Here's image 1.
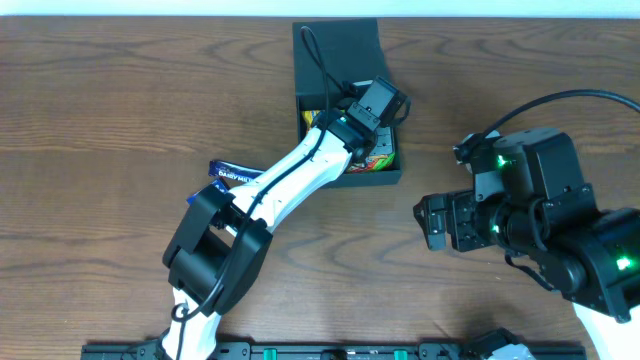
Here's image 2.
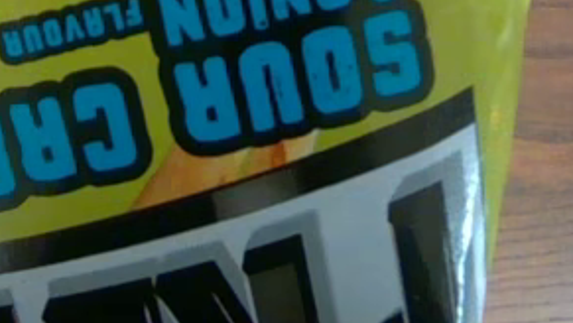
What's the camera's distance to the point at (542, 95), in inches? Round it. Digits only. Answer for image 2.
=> 9
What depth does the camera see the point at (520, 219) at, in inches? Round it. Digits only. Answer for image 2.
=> 9
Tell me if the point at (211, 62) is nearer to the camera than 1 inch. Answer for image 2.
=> no
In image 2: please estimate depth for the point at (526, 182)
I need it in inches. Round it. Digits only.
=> 9
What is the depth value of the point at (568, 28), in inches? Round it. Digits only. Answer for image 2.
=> 9
